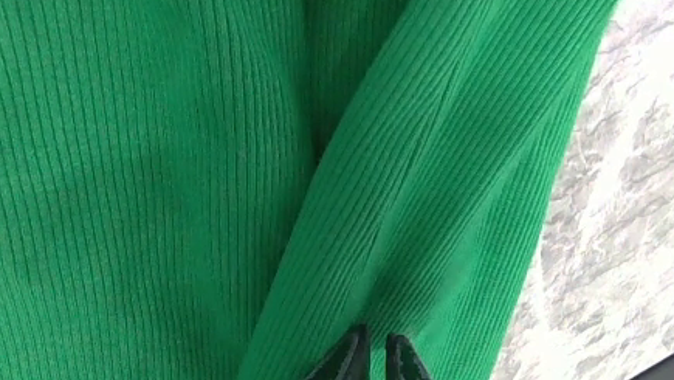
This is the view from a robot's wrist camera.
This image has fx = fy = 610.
1. What's the horizontal offset of the green fabric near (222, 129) from the tool tip in this view, in cm? Round it. Number only. Use signs: + is right.
-3
2. Depth of the green fabric from the viewer, in cm? Round it. Number only.
11
